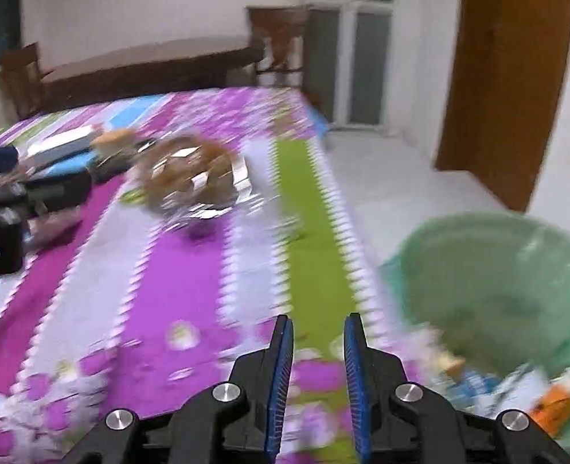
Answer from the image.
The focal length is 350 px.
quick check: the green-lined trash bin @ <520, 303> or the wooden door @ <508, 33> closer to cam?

The green-lined trash bin

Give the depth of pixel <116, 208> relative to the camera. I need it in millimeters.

About 293 millimeters

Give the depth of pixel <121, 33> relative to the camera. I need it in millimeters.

About 1972 millimeters

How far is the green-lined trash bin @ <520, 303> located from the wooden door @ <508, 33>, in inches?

About 73.5 inches

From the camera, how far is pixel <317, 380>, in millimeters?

About 156 millimeters

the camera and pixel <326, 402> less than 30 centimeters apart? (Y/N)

Y

